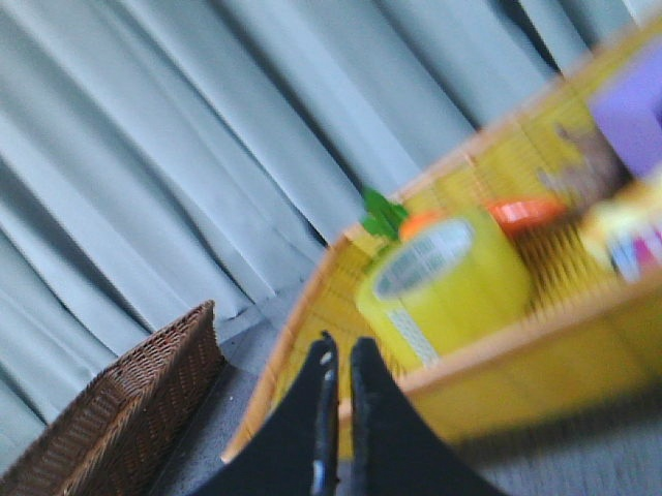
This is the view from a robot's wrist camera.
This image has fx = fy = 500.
Straight-line range from the fingertips to the tape: 204 millimeters.
